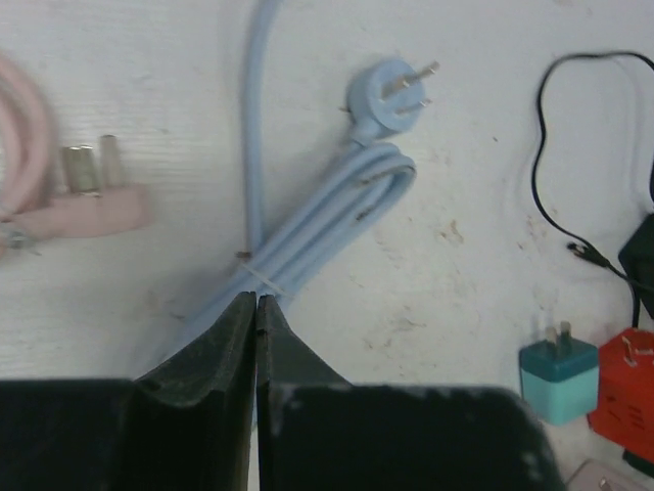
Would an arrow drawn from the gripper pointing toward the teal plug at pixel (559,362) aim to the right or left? Right.
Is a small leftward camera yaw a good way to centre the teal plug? No.
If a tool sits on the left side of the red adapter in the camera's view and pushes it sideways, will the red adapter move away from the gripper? Yes.
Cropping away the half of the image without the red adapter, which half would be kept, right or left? Right.
